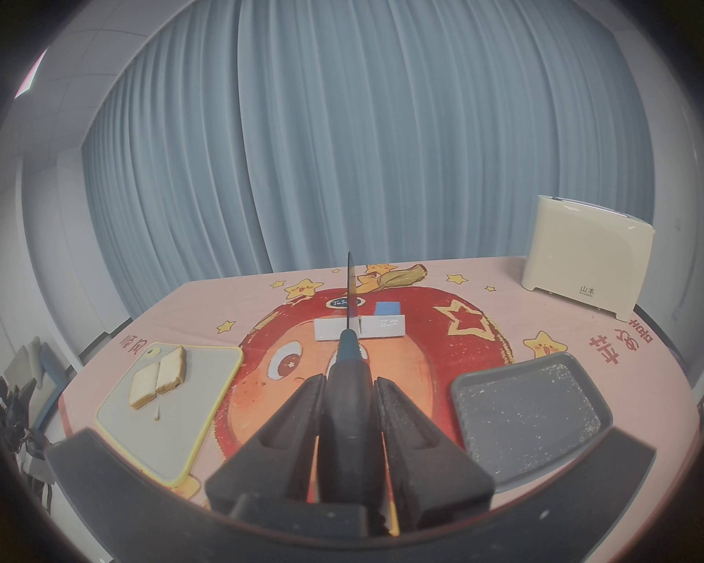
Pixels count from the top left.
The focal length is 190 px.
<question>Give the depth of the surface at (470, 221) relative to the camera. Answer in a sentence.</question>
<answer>The distance from the camera to the surface at (470, 221) is 32in.</answer>
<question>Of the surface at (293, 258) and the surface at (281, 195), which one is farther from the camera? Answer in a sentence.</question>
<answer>In this photo, of the surface at (281, 195) and the surface at (293, 258), the more distant one is the surface at (293, 258).</answer>
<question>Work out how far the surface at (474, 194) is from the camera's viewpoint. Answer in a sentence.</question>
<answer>In camera coordinates, the surface at (474, 194) has a depth of 30in.</answer>
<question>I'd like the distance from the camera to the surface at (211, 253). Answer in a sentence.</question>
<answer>The surface at (211, 253) sits 43in from the camera.</answer>
